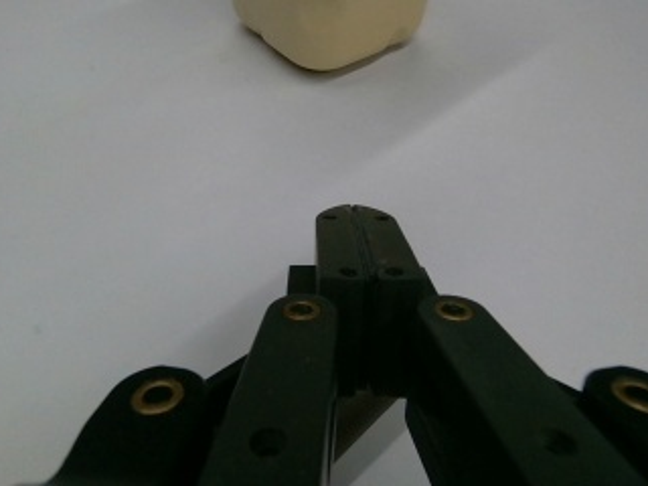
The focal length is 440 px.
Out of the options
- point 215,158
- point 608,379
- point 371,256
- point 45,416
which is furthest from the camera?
point 215,158

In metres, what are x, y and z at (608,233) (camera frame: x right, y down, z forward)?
(0.107, -0.003, 0.165)

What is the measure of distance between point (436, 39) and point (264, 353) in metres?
0.229

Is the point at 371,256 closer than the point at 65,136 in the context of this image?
Yes

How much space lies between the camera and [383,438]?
0.116 metres

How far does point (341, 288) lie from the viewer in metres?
0.078

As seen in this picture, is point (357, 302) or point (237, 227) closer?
point (357, 302)

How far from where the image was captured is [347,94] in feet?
0.675

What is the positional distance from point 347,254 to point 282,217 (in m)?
0.079

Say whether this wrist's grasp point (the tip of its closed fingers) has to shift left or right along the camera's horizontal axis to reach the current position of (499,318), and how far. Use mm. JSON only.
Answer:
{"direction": "right", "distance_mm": 47}

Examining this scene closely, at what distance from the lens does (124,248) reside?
5.88 inches

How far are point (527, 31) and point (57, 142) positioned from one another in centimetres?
25.0

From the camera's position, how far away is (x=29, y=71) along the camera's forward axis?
203 millimetres

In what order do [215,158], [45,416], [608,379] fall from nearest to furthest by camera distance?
[608,379] → [45,416] → [215,158]

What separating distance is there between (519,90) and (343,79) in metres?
0.087

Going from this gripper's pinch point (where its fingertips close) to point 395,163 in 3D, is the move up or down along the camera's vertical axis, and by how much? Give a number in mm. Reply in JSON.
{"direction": "up", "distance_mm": 39}

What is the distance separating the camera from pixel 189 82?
0.205 metres

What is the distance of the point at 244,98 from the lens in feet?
0.657

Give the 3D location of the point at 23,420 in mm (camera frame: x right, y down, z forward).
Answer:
(-80, 47, 115)

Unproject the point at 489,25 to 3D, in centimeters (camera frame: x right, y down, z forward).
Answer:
(9.5, -12.6, 25.2)

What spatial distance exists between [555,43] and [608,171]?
0.329ft

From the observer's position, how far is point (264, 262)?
14.9 centimetres

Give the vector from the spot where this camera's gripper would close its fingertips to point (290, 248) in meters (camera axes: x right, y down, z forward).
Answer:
(-0.021, -0.005, 0.041)

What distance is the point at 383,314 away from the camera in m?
0.078

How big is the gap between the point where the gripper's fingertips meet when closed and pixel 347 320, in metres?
0.036

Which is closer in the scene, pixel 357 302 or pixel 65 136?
pixel 357 302
